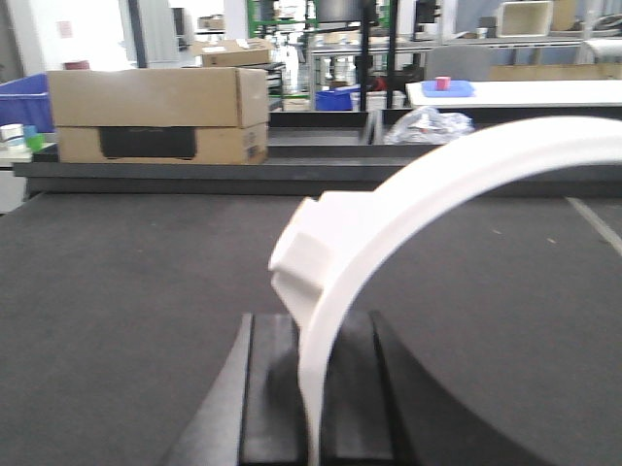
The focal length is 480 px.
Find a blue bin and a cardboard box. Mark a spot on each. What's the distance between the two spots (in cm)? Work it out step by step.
Blue bin: pixel (24, 97), depth ≈ 172.0 cm
Cardboard box: pixel (182, 116), depth ≈ 109.3 cm
Offset in the image plane ≈ 74.2 cm
Depth offset = 172.0 - 109.3 = 62.7 cm
Distance = √(offset in the image plane² + depth offset²) = √(74.2² + 62.7²) = 97.1 cm
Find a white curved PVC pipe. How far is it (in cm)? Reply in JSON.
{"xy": [337, 238], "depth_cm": 9.1}
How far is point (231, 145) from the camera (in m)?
1.103
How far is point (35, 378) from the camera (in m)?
0.614
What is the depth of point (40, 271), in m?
0.858
